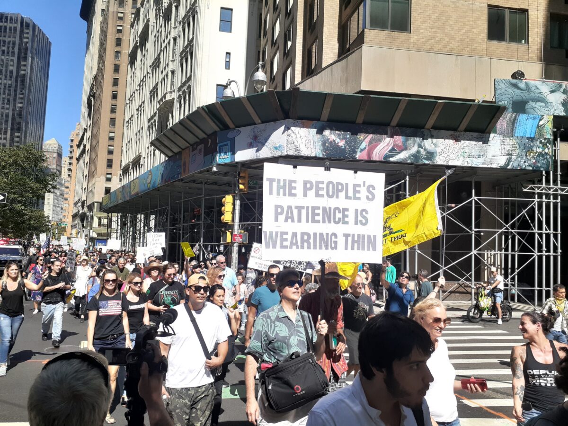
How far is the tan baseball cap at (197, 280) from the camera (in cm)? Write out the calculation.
Edges: (187, 281), (208, 278)
Real span ≈ 16.9 cm
Apparent span = √((208 − 187)² + (281 − 278)²) = 21 px
Focal length ≈ 440 px
Distance = focal length × real span ÷ apparent span = 440 × 16.9 ÷ 21 = 354.1 cm
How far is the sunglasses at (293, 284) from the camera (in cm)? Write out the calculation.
Edges: (283, 284), (302, 282)
Real span ≈ 15.5 cm
Apparent span = √((302 − 283)² + (284 − 282)²) = 19 px
Distance = focal length × real span ÷ apparent span = 440 × 15.5 ÷ 19 = 358.9 cm
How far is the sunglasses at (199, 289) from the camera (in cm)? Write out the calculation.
Edges: (187, 287), (210, 287)
Real span ≈ 19.1 cm
Apparent span = 210 − 187 = 23 px
Distance = focal length × real span ÷ apparent span = 440 × 19.1 ÷ 23 = 365.4 cm
